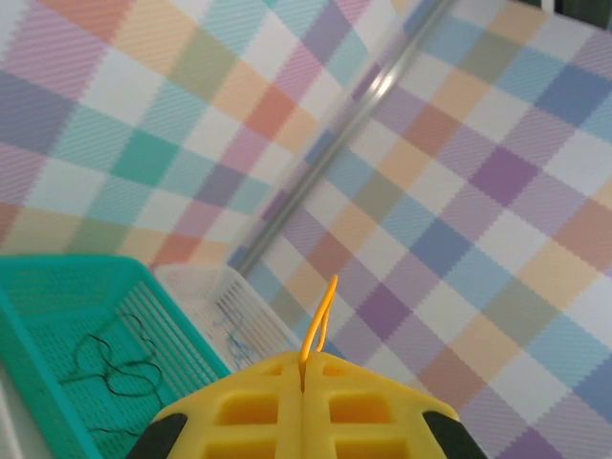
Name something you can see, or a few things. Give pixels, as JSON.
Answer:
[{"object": "orange cable", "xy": [320, 320]}]

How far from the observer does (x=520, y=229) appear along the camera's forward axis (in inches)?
26.36

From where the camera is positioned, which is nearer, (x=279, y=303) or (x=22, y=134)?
(x=22, y=134)

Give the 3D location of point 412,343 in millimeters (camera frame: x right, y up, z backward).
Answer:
(221, -223, -738)

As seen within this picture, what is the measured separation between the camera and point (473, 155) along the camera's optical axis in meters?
0.730

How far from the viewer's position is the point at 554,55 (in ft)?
2.229

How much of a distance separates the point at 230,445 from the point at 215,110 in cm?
63.8

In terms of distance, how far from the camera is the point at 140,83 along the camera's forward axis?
1.733 feet

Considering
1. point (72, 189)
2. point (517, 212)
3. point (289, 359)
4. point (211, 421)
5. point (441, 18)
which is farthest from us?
point (441, 18)

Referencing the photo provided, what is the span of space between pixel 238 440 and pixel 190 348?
2.072ft

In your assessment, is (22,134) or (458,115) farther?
(458,115)

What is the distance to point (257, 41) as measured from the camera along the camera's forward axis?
601 millimetres

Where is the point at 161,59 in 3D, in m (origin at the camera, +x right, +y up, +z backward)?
(-0.196, 0.240, -0.524)

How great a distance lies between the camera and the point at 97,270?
64.3 centimetres

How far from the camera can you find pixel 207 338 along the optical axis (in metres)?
0.792

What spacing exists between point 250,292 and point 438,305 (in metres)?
0.434

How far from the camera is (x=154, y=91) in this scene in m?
0.548

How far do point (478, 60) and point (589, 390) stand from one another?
625 mm
